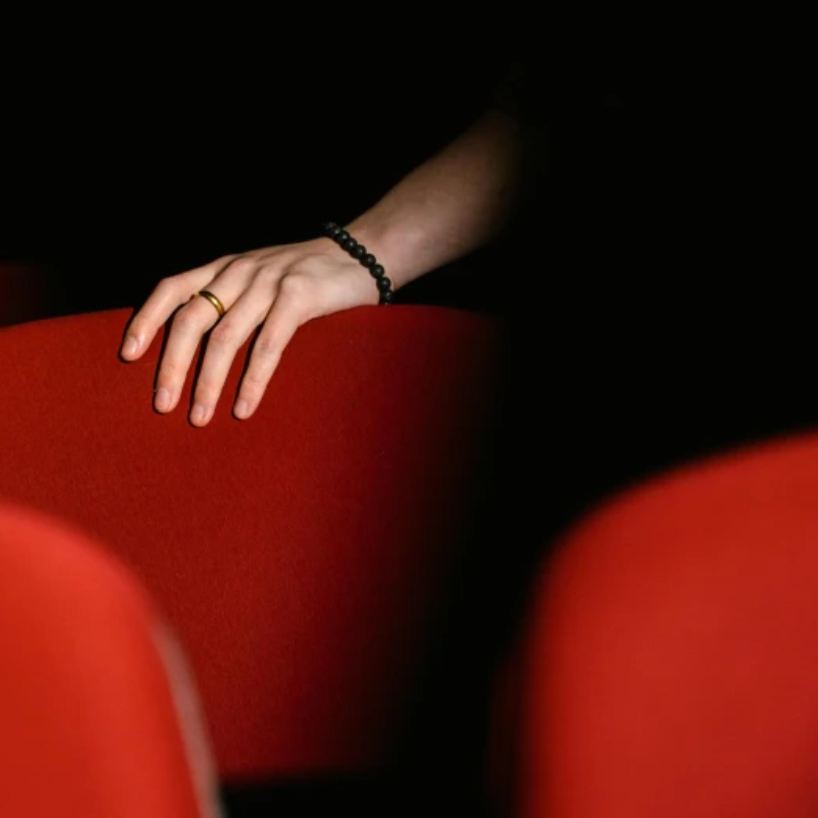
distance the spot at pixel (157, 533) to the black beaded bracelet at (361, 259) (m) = 0.244
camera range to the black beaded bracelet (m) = 1.110
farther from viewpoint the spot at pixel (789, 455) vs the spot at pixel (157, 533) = spot at pixel (157, 533)
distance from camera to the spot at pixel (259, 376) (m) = 0.959
